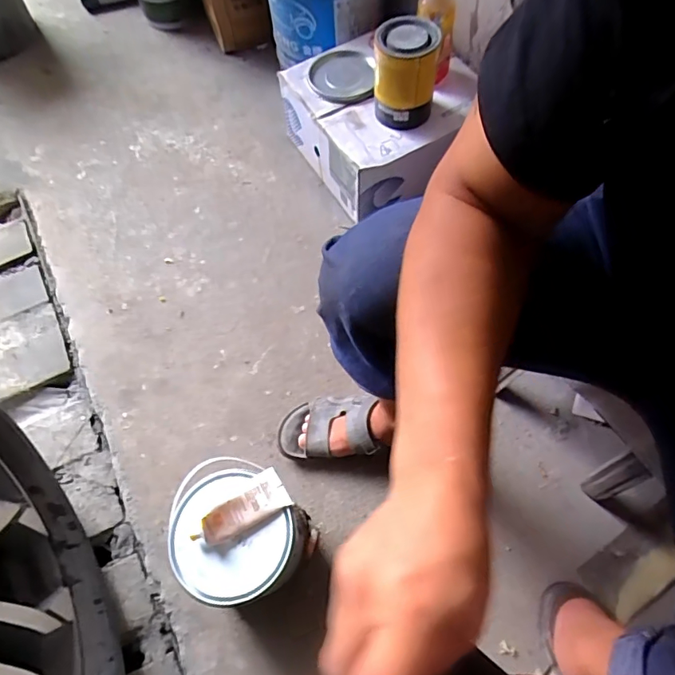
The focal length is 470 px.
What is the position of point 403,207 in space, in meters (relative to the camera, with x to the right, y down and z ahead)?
(0.060, -0.118, 0.430)

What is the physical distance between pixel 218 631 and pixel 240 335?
1.575ft

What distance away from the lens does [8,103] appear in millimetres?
1200

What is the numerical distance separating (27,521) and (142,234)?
599 millimetres

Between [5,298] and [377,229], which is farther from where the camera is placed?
[5,298]

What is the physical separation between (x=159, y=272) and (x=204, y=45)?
87.8 cm

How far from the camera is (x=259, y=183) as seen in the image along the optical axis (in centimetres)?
106.6

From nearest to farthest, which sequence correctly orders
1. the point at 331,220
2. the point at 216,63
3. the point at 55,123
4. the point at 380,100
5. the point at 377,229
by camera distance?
the point at 377,229, the point at 380,100, the point at 331,220, the point at 55,123, the point at 216,63

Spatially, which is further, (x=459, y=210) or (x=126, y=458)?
(x=126, y=458)

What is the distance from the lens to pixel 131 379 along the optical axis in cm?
85.9

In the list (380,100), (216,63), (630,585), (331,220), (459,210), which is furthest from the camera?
(216,63)

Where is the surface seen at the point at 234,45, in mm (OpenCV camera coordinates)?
(-281, -800, 1292)

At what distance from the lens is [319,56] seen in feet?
3.36

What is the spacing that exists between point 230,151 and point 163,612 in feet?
3.12

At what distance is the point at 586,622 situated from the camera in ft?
1.98

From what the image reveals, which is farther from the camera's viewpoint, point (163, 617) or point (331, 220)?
point (331, 220)

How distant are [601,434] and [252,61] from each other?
4.260 feet

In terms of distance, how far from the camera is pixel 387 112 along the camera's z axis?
0.87 meters

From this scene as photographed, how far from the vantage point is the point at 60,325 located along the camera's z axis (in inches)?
37.08

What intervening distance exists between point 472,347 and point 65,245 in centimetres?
101.1

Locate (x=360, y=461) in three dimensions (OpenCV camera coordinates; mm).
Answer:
(38, 205, 777)

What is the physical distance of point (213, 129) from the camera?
1.19 m

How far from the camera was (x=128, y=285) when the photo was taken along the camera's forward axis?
96.2cm
